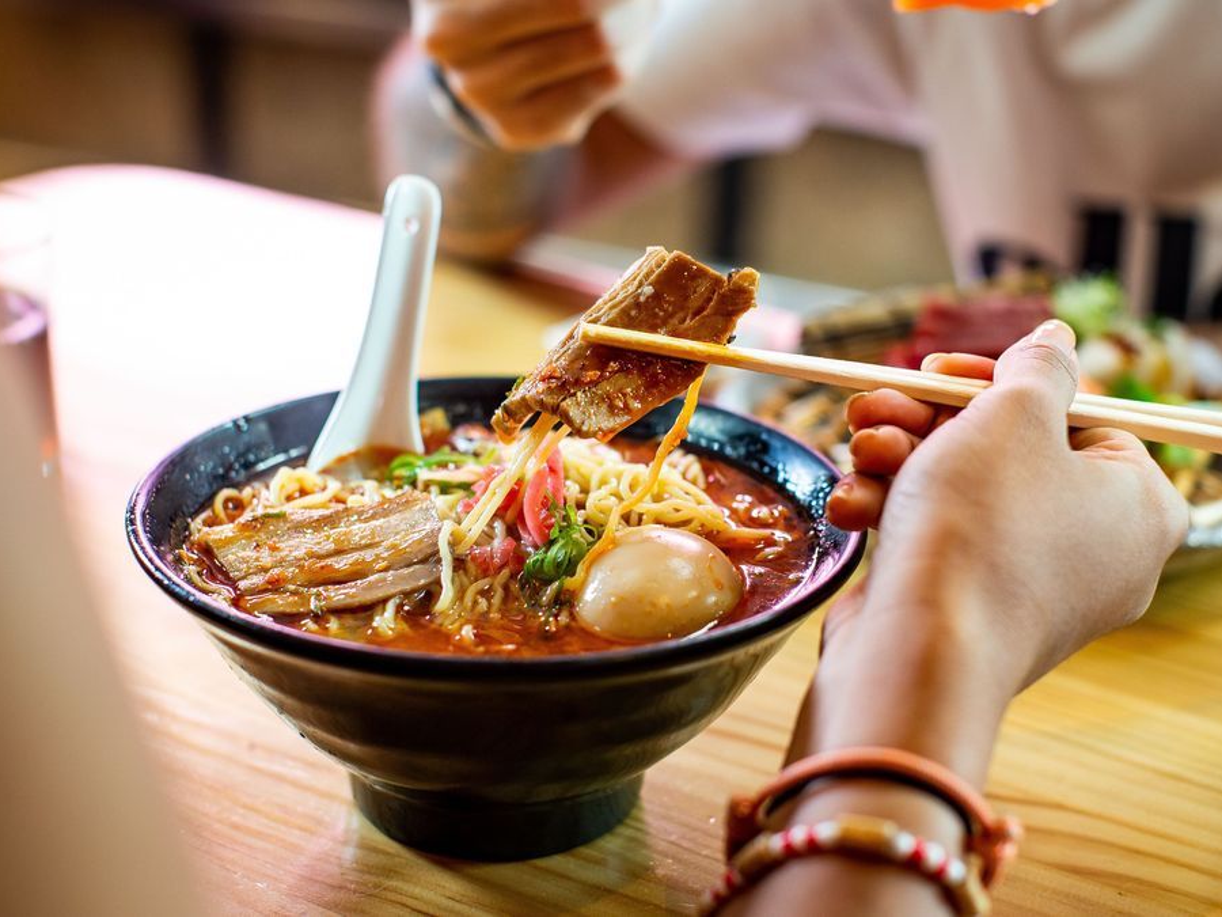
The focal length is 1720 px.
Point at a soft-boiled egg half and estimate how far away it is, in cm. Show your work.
Position in the image: (656, 584)
Endpoints: (577, 598), (737, 573)
Apparent size = √((737 − 577)² + (598 − 573)²) = 162 px
True size ≈ 4.5 cm
Depth = focal length × true size ÷ apparent size = 1720 × 4.5 ÷ 162 = 47.8 cm
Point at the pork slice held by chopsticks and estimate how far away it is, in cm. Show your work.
Position in the image: (621, 372)
Endpoints: (504, 438), (748, 268)
Apparent size = √((748 − 504)² + (438 − 268)²) = 297 px
True size ≈ 8.7 cm
Depth = focal length × true size ÷ apparent size = 1720 × 8.7 ÷ 297 = 50.4 cm
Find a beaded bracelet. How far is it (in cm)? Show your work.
Position in the image: (860, 849)
Endpoints: (736, 855), (978, 866)
Apparent size = √((978 − 736)² + (866 − 855)²) = 242 px
True size ≈ 5.5 cm
Depth = focal length × true size ÷ apparent size = 1720 × 5.5 ÷ 242 = 39.1 cm
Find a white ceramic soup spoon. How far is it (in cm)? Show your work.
Position in the image: (390, 332)
Endpoints: (363, 446), (425, 178)
Apparent size = √((425 − 363)² + (446 − 178)²) = 275 px
True size ≈ 9.4 cm
Depth = focal length × true size ÷ apparent size = 1720 × 9.4 ÷ 275 = 58.8 cm
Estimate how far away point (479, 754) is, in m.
0.432
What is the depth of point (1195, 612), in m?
0.667
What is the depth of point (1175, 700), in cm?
60.4
